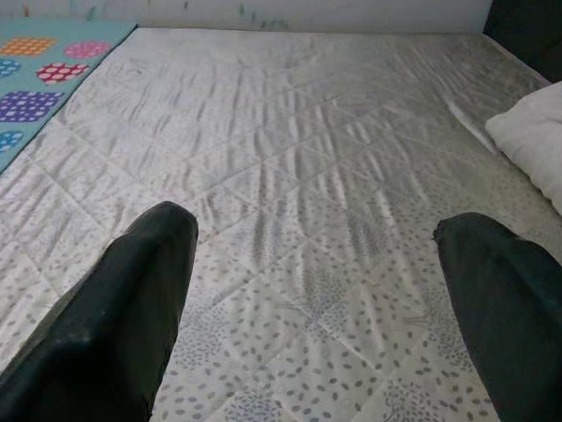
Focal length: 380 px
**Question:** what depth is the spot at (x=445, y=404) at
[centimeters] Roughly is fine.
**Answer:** 39

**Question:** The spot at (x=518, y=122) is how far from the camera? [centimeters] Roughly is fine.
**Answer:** 69

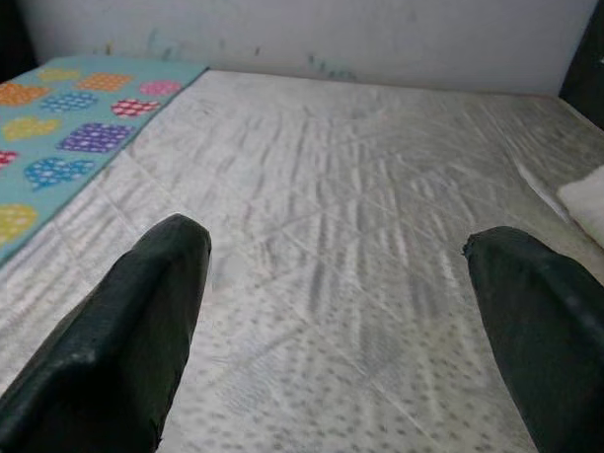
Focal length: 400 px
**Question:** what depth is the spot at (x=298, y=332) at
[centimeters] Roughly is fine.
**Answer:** 51

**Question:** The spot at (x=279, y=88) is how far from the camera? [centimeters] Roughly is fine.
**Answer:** 124

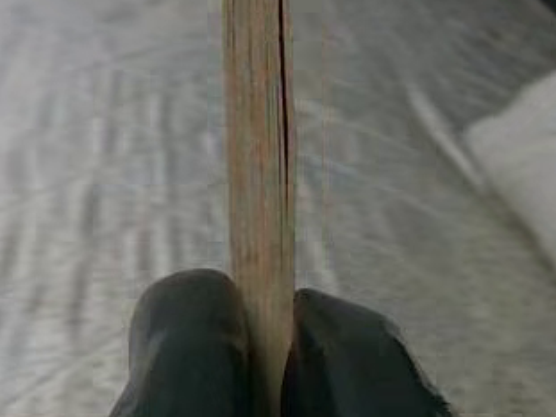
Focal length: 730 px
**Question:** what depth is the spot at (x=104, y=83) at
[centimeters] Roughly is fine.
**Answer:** 87

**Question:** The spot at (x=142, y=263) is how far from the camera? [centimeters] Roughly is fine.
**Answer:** 61

